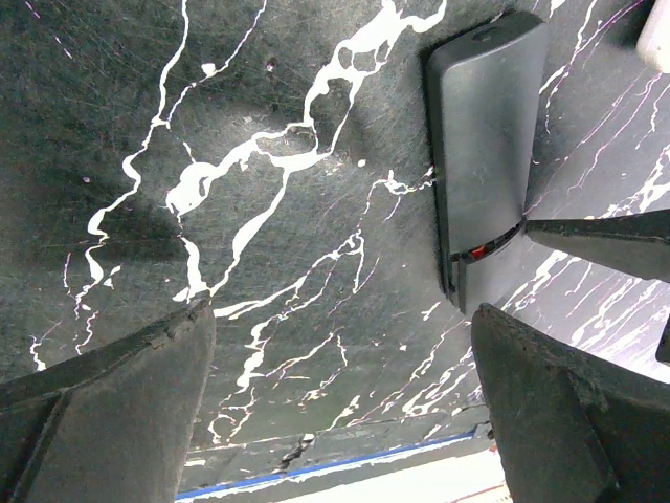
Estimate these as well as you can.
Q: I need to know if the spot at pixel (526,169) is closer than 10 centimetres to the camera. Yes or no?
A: no
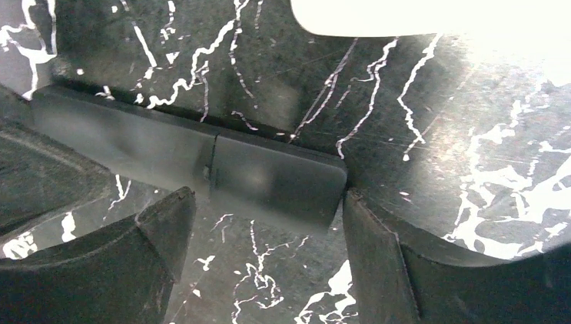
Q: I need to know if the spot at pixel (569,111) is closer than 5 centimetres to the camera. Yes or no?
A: no
